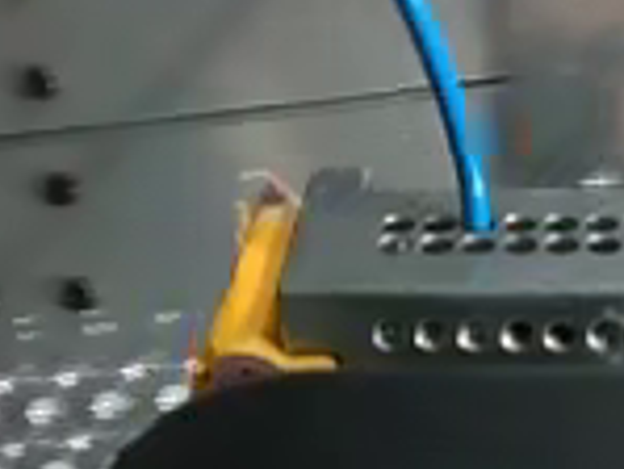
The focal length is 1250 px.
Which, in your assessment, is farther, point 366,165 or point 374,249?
point 366,165

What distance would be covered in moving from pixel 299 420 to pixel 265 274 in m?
0.040

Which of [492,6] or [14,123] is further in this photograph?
[14,123]

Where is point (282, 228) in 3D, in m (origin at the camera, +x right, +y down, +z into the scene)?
(-0.003, -0.001, 0.130)

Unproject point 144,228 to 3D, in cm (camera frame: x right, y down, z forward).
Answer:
(-4.8, -0.1, 37.6)

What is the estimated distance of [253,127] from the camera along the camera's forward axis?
1.200 feet

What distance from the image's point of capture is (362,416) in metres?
0.084

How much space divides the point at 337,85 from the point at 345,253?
244 mm

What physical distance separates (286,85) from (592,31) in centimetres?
8.7

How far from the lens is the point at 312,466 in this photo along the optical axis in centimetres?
8.0

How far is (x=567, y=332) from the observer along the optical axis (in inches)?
4.43

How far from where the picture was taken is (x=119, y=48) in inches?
14.53

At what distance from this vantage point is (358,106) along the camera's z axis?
1.180ft

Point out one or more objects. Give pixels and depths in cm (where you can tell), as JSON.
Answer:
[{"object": "blue cable", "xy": [412, 6]}, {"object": "grey connector", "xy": [529, 249], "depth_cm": 11.8}]

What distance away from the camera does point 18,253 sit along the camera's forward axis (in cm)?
38.5

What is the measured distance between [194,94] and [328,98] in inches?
1.50

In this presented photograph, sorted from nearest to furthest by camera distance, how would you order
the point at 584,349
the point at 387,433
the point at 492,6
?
the point at 387,433, the point at 584,349, the point at 492,6

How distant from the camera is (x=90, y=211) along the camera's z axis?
0.379m
